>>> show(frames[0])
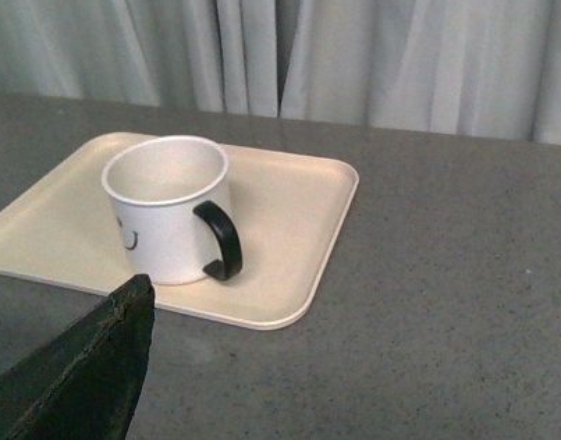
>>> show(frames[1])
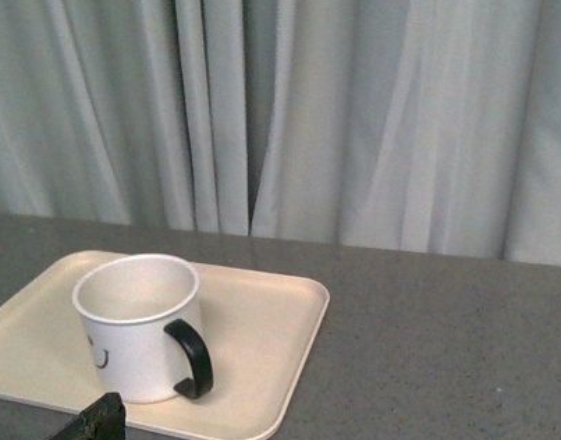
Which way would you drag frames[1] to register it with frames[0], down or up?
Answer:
up
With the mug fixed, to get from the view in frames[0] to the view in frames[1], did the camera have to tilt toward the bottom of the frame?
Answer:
no
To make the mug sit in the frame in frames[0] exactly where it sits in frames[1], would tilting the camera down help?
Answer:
no
